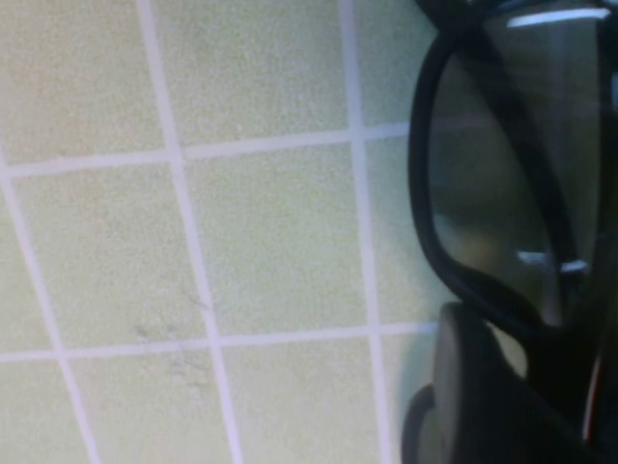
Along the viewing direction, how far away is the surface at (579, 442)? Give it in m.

around 0.06 m

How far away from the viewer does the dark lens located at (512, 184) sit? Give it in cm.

around 13 cm

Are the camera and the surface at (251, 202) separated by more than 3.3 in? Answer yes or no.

yes

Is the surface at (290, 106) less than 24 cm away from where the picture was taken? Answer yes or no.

yes

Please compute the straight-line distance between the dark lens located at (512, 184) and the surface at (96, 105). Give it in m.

around 0.09 m

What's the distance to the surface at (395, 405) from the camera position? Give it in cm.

around 16 cm

